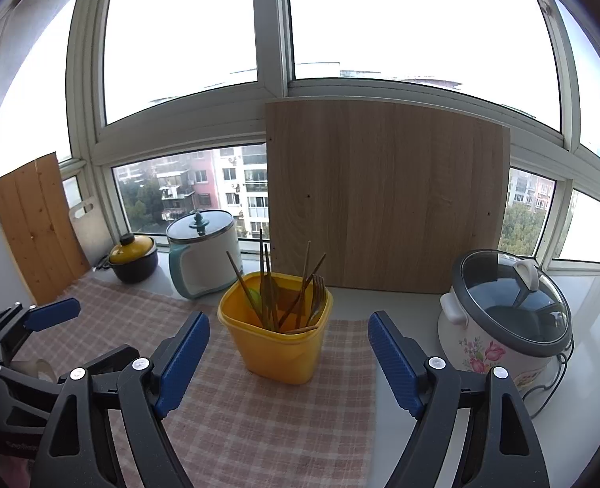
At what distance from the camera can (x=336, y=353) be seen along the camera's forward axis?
0.394m

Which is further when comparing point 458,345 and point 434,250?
point 434,250

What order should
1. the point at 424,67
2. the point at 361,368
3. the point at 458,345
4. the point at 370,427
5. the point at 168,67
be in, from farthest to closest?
the point at 168,67
the point at 424,67
the point at 361,368
the point at 458,345
the point at 370,427

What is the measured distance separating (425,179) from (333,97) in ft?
0.819

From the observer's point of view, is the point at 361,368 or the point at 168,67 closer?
the point at 361,368

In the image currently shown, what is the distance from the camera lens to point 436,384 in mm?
63

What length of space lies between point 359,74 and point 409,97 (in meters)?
0.128

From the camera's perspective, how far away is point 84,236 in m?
0.606

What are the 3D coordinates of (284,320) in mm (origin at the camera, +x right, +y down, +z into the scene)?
(-23, 116, 360)

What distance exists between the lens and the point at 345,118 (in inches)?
16.94

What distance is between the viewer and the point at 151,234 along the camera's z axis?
0.796 meters

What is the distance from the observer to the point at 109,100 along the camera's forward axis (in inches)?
20.77

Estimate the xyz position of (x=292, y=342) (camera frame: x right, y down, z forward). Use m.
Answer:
(-0.008, 0.112, 0.262)

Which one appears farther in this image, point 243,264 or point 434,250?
point 243,264

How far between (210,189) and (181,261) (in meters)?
0.292

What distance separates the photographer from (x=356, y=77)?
18.30 inches

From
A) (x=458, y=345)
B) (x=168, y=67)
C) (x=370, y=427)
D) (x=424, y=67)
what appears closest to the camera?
(x=370, y=427)

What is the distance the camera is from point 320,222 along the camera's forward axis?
516mm

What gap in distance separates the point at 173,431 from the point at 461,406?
382mm

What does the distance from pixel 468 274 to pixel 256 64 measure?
25.02 inches

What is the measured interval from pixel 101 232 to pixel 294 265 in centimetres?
74.3

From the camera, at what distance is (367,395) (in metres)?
0.312

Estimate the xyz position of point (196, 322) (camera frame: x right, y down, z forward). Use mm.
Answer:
(-48, 37, 104)
